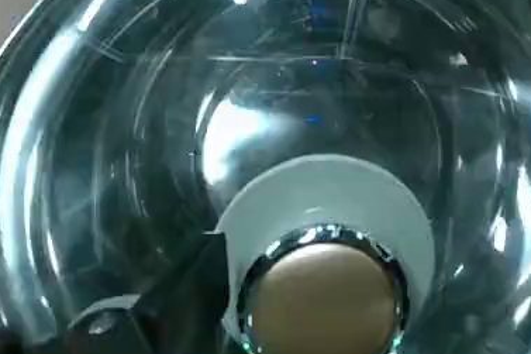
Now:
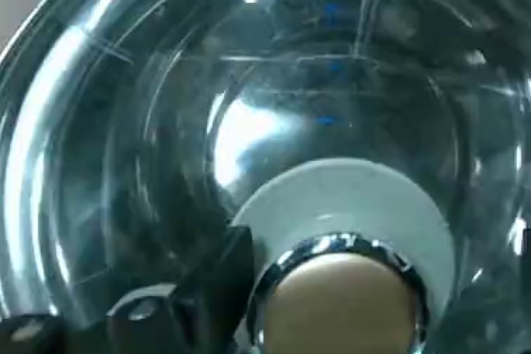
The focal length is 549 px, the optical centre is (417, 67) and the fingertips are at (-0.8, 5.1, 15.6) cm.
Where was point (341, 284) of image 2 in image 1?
[327, 272]
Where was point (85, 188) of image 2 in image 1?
[76, 182]
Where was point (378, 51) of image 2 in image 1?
[363, 52]
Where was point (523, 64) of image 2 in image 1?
[503, 66]
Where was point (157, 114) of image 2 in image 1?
[146, 112]
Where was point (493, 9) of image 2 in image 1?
[475, 12]
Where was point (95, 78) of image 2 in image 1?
[87, 77]
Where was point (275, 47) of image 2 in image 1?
[263, 47]
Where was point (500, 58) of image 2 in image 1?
[481, 60]
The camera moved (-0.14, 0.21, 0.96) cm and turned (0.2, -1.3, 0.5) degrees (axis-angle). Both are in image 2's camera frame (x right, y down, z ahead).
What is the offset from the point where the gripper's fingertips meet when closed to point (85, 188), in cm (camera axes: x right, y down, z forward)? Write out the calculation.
In image 1: (76, 182)
Lens distortion: small
Corrected for the turn = (76, 182) rotated by (-0.2, 1.3, -0.5) degrees = (94, 185)
Parallax in x = 94 - 85 = 9 px, too small to triangulate
Estimated depth: about 19.8 cm
Right of the camera: about -12.2 cm
Down from the camera: about 4.4 cm
From the fingertips = (right, down, depth) - fingertips = (-12.2, 4.4, 19.8) - (-0.8, 5.1, 15.6) = (-11.4, -0.7, 4.2) cm
If I closed now, would that point be between the fingertips? no
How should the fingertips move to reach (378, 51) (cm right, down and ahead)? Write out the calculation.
In image 1: (363, 52)
Lens distortion: small
Corrected for the turn = (363, 52) rotated by (-0.2, 1.3, -0.5) degrees = (375, 54)
Parallax in x = 375 - 378 = -3 px, too small to triangulate
Estimated depth: about 22.7 cm
Right of the camera = (x - centre x) * depth / focal length = (378 - 417) * 22.7 / 549 = -1.6 cm
Down from the camera = (y - centre y) * depth / focal length = (51 - 67) * 22.7 / 549 = -0.7 cm
From the fingertips = (right, down, depth) - fingertips = (-1.6, -0.7, 22.7) - (-0.8, 5.1, 15.6) = (-0.8, -5.8, 7.1) cm
If I closed now, would that point be between the fingertips? no
